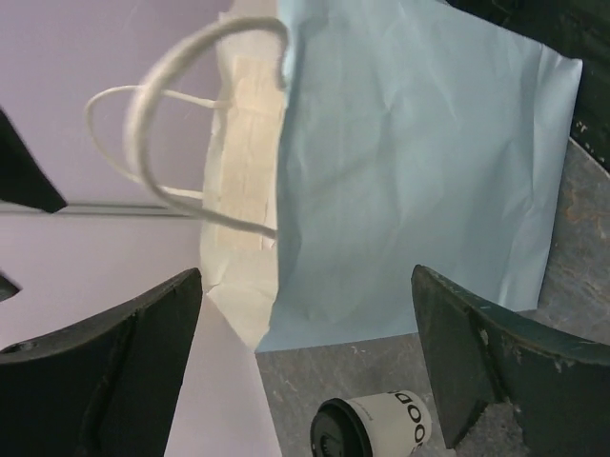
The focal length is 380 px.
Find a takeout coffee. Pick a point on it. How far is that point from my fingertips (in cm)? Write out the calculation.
Where the fingertips would meet: pixel (306, 276), depth: about 14.9 cm
Takeout coffee: pixel (376, 429), depth: about 37.1 cm
Ahead = object depth - fingertip depth = 37.1 - 14.9 = 22.2 cm
Right of the fingertips: about 6.8 cm
Down from the fingertips: about 18.2 cm
Total distance = sqrt(ahead^2 + right^2 + down^2) = sqrt(22.2^2 + 6.8^2 + 18.2^2) = 29.5 cm
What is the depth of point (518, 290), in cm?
31.5
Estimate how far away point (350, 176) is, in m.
0.189
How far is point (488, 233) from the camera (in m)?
0.267
